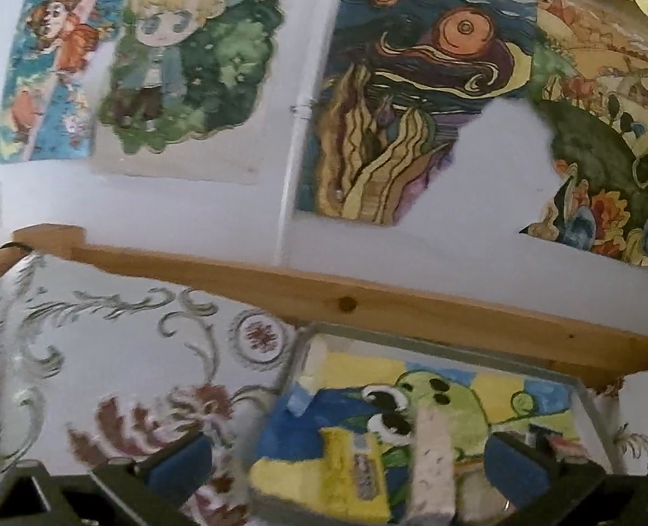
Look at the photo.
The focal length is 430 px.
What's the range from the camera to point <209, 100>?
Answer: Maybe 52.6 cm.
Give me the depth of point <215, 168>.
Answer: That's 54.2 cm.
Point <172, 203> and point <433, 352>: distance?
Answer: Looks like 39.2 cm.
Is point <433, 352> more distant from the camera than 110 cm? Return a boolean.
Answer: False
